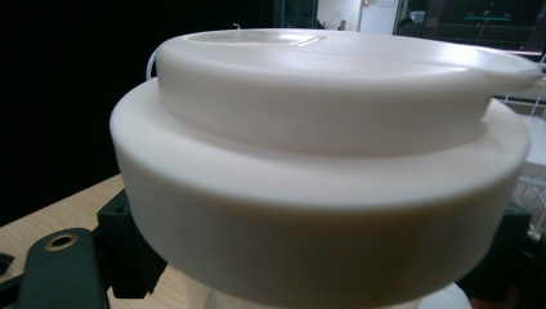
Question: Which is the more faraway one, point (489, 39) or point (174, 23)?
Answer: point (489, 39)

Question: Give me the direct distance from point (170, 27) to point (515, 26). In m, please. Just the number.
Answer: 1.81

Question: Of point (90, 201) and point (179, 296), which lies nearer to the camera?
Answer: point (179, 296)

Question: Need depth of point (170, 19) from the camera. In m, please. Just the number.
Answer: 1.30

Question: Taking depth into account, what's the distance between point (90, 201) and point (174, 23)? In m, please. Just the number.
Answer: 1.10

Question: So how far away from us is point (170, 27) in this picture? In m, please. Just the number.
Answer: 1.31

